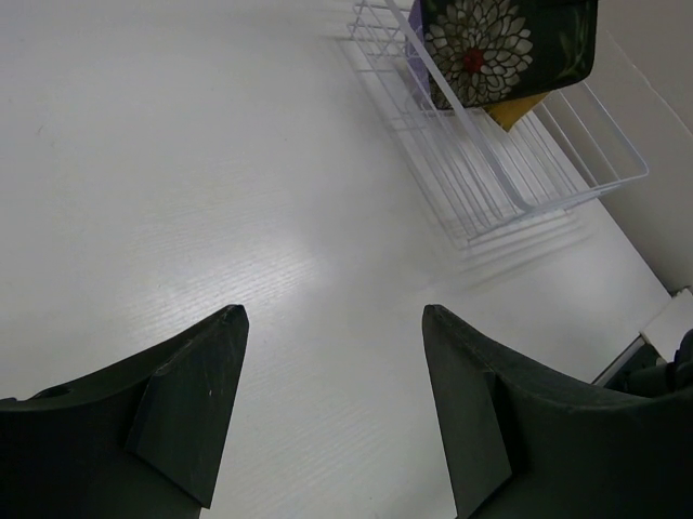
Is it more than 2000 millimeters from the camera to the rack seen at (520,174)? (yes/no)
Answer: No
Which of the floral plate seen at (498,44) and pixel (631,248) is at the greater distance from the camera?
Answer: Pixel (631,248) is farther.
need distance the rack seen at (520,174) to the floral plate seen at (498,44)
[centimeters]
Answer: ~25.3 centimeters
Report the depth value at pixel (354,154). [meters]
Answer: Approximately 0.527 meters.
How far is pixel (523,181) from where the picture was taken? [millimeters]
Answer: The camera is 657 millimeters from pixel (523,181).
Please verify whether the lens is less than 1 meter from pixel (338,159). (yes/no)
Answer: Yes
